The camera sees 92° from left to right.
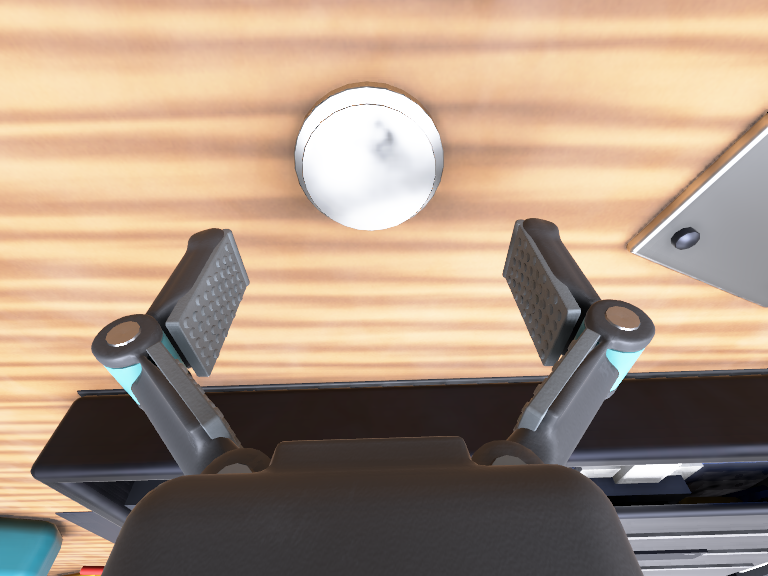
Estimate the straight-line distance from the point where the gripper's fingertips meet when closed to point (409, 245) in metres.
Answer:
0.074

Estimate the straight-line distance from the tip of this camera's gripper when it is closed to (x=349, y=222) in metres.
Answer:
0.050

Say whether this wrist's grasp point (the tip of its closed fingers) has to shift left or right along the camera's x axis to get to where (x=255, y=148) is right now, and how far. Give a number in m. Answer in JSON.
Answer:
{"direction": "left", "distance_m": 0.055}

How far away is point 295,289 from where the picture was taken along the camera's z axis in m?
0.228

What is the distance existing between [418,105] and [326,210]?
2.39 inches

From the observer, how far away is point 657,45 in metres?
0.144

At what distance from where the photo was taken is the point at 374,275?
22.2 centimetres

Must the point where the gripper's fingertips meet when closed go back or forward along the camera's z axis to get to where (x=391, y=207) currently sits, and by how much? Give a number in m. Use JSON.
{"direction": "forward", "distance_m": 0.040}

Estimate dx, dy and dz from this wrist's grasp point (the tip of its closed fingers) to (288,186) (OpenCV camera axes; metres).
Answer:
(-0.043, -0.036, 0.046)

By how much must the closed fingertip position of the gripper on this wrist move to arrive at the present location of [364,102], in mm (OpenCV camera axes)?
(-4, -61, 13)

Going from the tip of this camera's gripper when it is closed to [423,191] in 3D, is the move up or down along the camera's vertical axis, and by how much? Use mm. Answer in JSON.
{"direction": "up", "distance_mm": 30}

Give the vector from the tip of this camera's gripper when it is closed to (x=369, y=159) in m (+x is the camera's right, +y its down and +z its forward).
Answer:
(-0.003, -0.041, 0.024)

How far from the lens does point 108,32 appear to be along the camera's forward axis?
0.138 m

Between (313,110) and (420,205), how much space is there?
61 mm

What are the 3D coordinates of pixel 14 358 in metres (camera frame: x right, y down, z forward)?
(-0.267, 0.051, 0.269)

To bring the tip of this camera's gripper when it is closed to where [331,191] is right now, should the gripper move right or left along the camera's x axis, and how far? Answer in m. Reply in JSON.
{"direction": "left", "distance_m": 0.020}

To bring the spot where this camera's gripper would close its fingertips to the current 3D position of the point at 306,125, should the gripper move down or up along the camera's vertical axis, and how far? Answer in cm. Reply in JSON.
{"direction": "up", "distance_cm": 5.4}

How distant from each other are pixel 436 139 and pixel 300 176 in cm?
6.3

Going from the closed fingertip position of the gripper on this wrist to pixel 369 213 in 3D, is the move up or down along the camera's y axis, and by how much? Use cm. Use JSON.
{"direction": "up", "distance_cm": 2.2}

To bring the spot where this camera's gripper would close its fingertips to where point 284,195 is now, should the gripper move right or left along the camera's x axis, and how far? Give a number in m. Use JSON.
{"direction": "left", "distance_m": 0.046}
